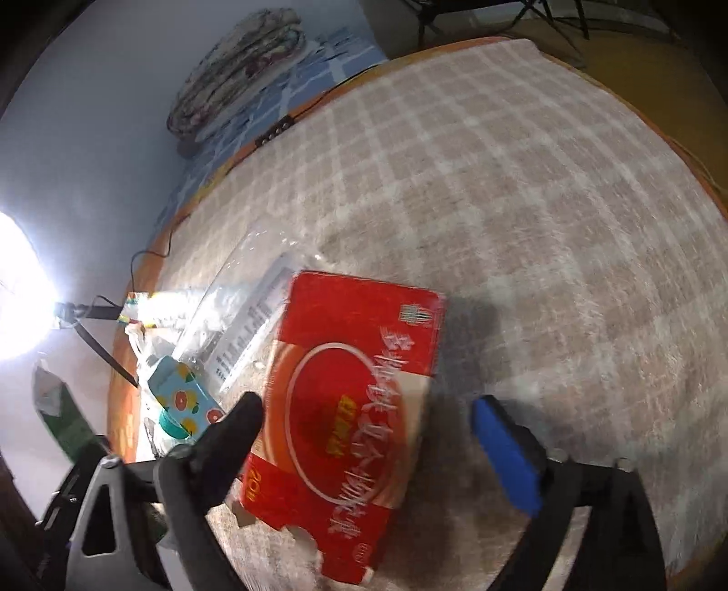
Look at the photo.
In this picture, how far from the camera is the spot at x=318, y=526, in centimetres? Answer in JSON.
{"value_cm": 9.9}

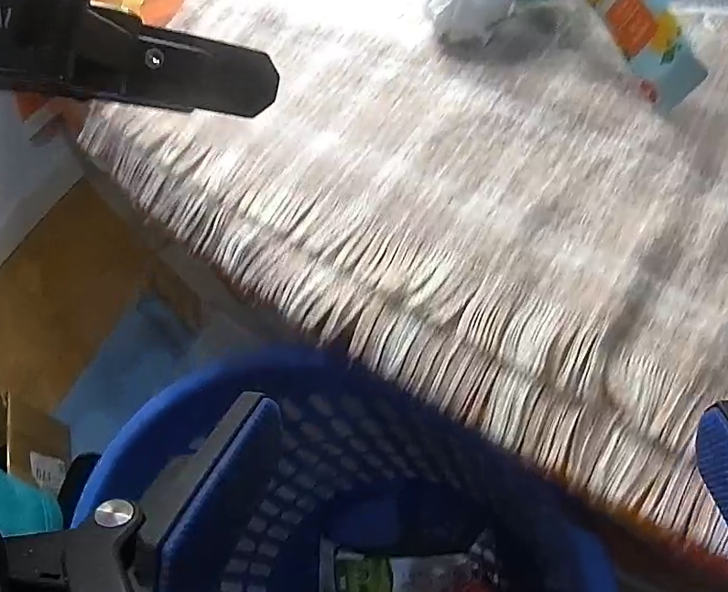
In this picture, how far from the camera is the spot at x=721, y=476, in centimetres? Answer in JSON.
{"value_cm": 8.5}

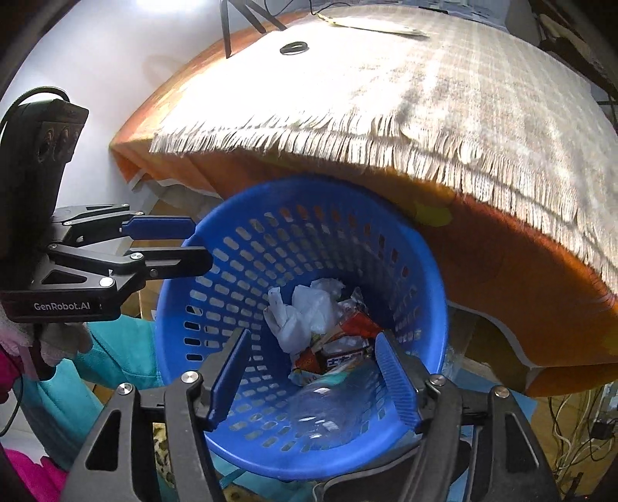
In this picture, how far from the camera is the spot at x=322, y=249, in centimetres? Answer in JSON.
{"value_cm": 31.7}

